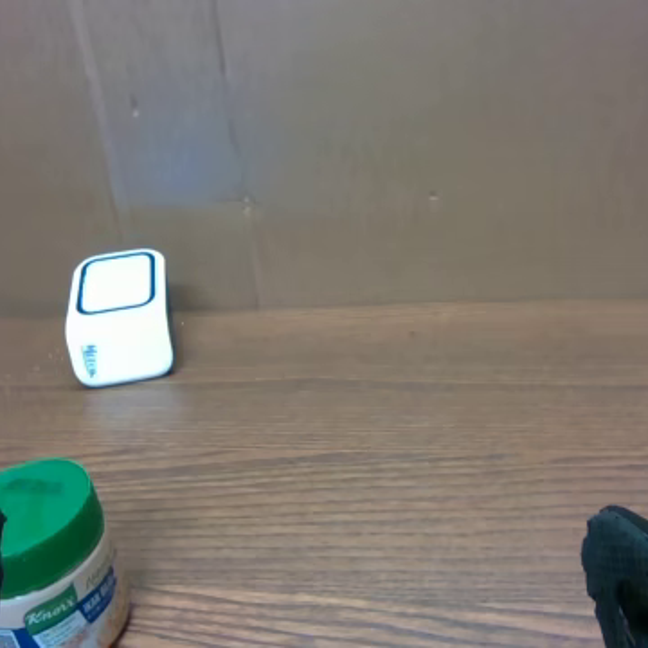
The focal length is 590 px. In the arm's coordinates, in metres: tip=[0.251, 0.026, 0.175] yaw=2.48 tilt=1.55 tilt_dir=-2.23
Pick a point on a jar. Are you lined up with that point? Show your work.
Jar: at (63, 605)
Where the gripper would land if lowered vertically: below the image
Offset right in the image ≈ -0.124 m
Offset up in the image ≈ 0.107 m
Image right, in the arm's axes = (cos(yaw), sin(yaw)) = (cos(2.48), sin(2.48)) = (-0.789, 0.614)
Image up, in the arm's axes = (-sin(yaw), cos(yaw)) = (-0.614, -0.789)
Move = offset right × image right + offset up × image up = -0.124 × (-0.789, 0.614) + 0.107 × (-0.614, -0.789) = (0.032, -0.161) m
Target = tip + move = (0.251, 0.026) + (0.032, -0.161) = (0.283, -0.135) m
Length of the move = √(0.032² + (-0.161)²) = 0.164 m
Lined up (within 0.02 m)? 0.164 ≥ 0.02, so no
